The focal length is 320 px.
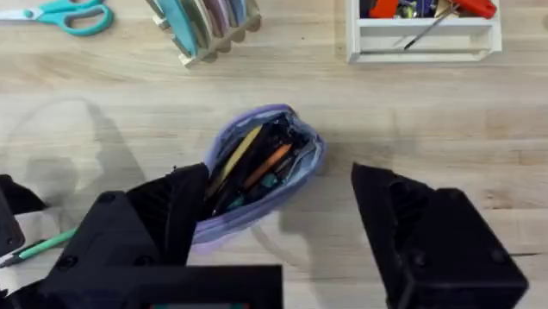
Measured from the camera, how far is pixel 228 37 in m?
0.433

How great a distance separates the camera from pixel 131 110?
1.449ft

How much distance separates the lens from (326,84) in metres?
0.431

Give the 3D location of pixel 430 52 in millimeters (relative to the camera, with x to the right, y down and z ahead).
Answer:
(210, -137, 418)

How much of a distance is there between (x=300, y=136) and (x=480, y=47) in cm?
26.4

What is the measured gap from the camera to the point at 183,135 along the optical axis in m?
0.435

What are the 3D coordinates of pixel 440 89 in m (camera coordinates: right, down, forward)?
(0.226, -0.088, 0.423)

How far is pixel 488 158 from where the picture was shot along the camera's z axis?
41.3cm

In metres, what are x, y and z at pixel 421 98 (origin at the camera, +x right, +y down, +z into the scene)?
(0.200, -0.075, 0.423)

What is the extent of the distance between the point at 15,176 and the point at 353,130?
471 mm

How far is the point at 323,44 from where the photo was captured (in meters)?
0.436

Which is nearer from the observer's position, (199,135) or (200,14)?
(200,14)

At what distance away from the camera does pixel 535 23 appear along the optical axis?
0.424m

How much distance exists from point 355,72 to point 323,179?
0.154m

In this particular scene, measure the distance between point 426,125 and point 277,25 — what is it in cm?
24.6

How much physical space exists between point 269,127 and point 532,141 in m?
0.349

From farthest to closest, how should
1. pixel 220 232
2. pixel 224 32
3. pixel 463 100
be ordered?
pixel 463 100 > pixel 224 32 > pixel 220 232

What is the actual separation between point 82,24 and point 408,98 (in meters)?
0.474

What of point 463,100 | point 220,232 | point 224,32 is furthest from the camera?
point 463,100

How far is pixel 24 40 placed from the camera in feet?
1.500

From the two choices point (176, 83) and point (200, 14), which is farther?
point (176, 83)

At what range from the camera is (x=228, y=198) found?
382 mm
